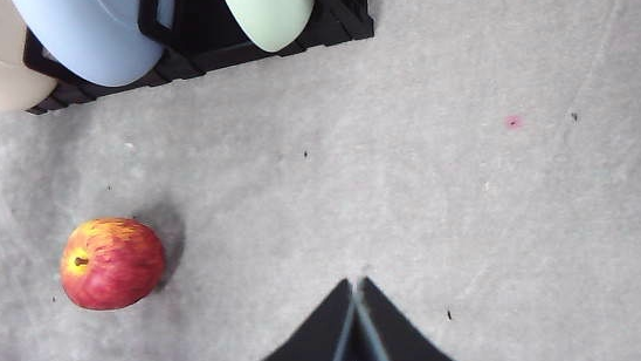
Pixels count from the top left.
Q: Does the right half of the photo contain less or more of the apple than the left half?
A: Less
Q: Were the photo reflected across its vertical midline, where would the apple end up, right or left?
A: Right
